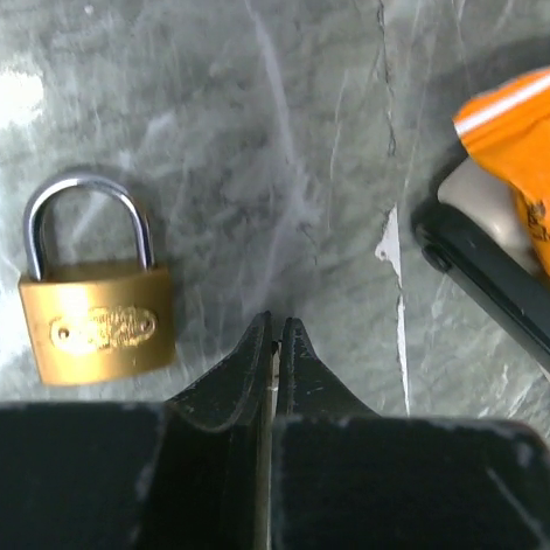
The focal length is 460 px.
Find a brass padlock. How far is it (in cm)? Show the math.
Location: (98, 317)
Opposite edges: (71, 172), (114, 377)
Apparent size = sqrt((114 - 71)**2 + (377 - 172)**2) = 209 px
Physical size ~ 5.6 cm
Distance = focal length * physical size / apparent size = 460 * 5.6 / 209 = 12.3 cm
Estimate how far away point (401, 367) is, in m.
0.186
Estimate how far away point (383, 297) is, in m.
0.168
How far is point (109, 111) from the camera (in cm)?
11.3
